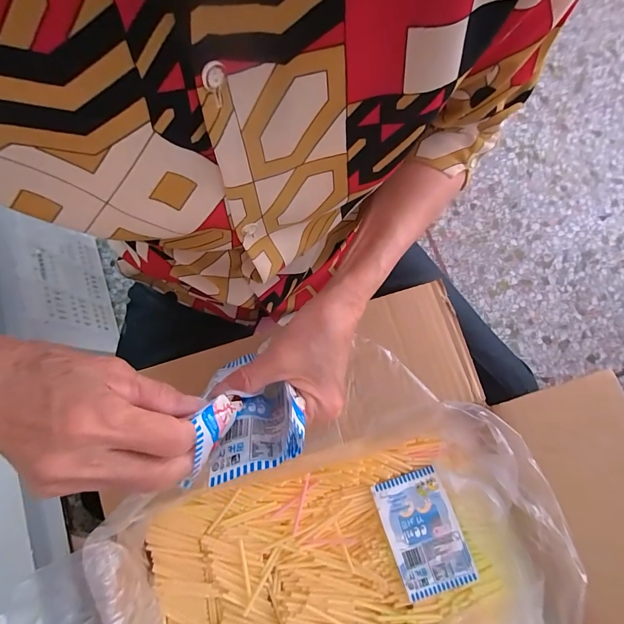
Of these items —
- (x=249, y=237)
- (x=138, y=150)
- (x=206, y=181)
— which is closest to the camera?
(x=138, y=150)

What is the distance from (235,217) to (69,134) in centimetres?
9.8

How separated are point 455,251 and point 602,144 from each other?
60.7cm

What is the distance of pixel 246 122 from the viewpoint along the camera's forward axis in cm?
19.5

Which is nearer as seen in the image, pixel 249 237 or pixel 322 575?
pixel 249 237

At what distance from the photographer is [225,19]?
15.6cm

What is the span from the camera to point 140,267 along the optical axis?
1.249 ft

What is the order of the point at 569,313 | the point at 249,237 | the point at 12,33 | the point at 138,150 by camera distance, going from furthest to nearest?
the point at 569,313, the point at 249,237, the point at 138,150, the point at 12,33

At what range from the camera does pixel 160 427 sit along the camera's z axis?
17.6cm

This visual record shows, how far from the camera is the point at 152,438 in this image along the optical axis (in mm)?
172

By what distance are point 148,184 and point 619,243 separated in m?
1.354

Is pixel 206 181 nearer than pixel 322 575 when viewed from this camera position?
Yes

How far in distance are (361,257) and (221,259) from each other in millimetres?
128

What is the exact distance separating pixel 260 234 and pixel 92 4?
0.148 metres

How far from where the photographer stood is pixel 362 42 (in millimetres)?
171

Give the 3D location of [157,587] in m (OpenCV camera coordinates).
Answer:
(-0.162, 0.291, 0.368)

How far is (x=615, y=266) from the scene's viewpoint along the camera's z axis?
3.451 feet

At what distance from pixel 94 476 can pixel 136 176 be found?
16.4cm

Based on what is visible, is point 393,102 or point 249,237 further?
point 249,237

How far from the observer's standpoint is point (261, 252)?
276 millimetres

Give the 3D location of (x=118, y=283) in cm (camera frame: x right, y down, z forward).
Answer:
(-61.3, -9.1, 110.6)

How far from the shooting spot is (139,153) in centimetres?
19.7

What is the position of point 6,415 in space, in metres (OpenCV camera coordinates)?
(-0.147, 0.050, 0.168)
